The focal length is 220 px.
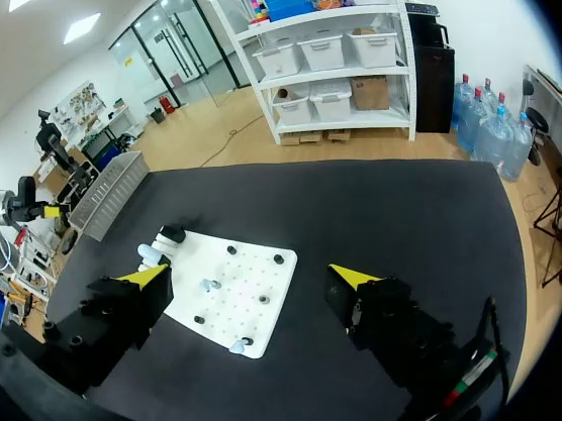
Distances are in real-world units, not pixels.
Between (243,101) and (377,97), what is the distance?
2.021 metres

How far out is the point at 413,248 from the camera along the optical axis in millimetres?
247

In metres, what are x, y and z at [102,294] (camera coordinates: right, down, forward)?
(-0.060, 0.031, 0.051)

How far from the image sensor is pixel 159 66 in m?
2.934

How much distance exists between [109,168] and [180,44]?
350.3 centimetres

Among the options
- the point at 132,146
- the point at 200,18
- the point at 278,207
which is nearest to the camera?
the point at 278,207

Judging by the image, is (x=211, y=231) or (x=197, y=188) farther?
(x=197, y=188)

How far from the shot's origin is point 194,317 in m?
0.258

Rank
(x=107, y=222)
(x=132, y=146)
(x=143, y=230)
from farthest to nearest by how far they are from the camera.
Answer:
(x=132, y=146)
(x=107, y=222)
(x=143, y=230)

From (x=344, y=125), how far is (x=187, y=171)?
4.259 feet

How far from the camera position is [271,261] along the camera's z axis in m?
0.299

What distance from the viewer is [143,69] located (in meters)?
2.949

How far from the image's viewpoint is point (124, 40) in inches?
92.06

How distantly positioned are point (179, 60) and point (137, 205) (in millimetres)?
3828

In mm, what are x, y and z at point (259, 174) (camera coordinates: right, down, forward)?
(-44, -75, 434)

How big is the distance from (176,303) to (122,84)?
5045mm

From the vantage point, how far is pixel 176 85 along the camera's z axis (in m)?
3.315

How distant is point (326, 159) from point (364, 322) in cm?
154.3

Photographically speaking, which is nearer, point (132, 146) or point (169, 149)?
point (169, 149)

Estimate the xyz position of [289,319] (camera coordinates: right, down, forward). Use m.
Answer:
(0.014, 0.138, 0.245)

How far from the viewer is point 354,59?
1.144 metres

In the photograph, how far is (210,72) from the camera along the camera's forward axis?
297.6cm
